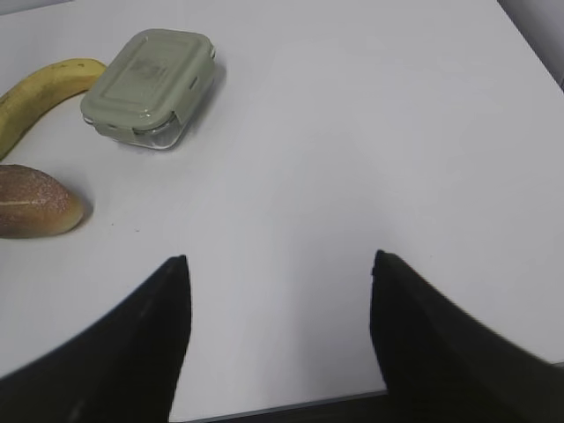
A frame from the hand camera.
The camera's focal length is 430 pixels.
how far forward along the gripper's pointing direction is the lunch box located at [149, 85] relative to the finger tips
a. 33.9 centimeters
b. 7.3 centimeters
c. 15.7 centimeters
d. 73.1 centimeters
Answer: a.
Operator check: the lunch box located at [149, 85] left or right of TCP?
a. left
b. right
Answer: a.
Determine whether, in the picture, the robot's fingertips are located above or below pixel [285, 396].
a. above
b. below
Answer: a.
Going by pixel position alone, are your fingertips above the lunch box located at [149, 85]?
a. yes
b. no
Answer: b.
